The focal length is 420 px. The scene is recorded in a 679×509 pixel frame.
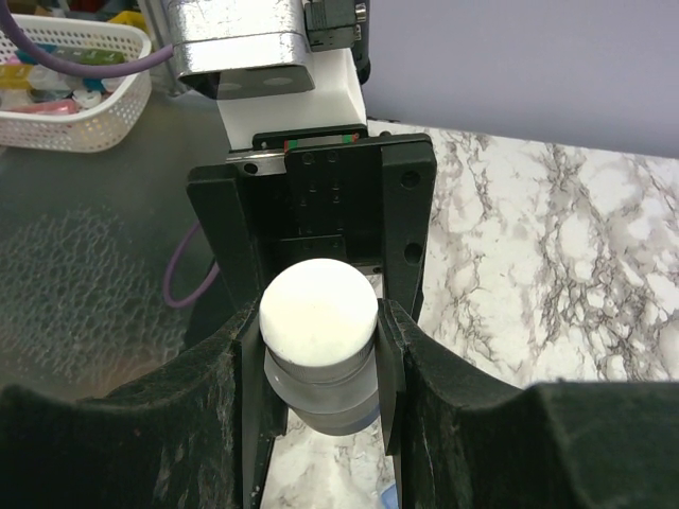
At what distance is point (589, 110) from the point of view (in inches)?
26.41

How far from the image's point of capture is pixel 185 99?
0.711 meters

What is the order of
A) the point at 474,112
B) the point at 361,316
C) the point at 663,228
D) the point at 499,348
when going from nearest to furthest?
1. the point at 361,316
2. the point at 499,348
3. the point at 663,228
4. the point at 474,112

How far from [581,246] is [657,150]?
0.309 metres

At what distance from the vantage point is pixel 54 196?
584mm

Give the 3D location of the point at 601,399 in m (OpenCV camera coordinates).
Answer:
(0.022, 0.012, 0.034)

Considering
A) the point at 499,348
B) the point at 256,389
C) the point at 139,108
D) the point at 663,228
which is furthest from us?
the point at 139,108

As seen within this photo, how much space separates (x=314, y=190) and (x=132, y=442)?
0.147 metres

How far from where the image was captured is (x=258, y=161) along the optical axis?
0.180m

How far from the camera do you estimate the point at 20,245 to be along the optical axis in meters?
0.537

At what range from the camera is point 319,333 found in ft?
0.422

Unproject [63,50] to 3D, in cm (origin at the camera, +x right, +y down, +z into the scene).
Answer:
(-46.5, -34.4, 68.9)

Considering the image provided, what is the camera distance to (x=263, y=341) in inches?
4.64

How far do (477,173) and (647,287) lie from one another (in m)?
0.271

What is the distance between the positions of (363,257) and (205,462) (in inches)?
6.22

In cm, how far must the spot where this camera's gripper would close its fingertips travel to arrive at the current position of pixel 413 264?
5.2

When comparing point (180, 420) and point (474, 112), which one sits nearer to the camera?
point (180, 420)

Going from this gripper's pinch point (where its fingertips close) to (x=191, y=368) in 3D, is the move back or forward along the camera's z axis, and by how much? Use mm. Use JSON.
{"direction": "back", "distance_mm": 64}

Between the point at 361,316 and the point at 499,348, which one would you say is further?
the point at 499,348

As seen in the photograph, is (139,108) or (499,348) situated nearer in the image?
(499,348)

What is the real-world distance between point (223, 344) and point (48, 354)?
473 millimetres

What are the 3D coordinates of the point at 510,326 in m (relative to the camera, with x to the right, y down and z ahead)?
(0.202, 0.083, 0.496)

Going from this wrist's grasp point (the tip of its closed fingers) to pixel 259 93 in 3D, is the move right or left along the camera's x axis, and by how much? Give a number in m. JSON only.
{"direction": "left", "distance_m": 0.025}

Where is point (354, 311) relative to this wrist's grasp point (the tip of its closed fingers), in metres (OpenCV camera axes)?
(0.011, -0.001, -0.017)

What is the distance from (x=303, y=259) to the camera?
0.215 meters

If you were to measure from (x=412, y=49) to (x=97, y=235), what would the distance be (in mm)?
525

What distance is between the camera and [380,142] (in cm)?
16.8
